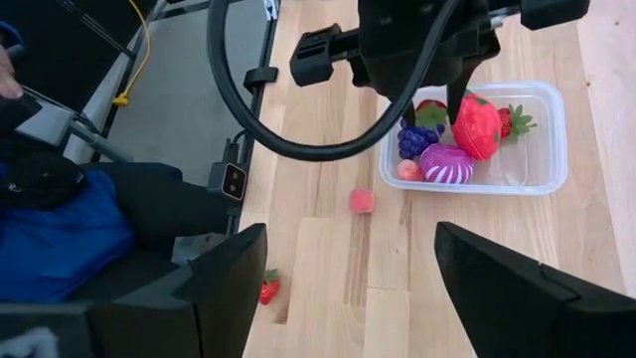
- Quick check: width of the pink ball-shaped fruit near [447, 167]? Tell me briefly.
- Somewhere near 5.5 cm.
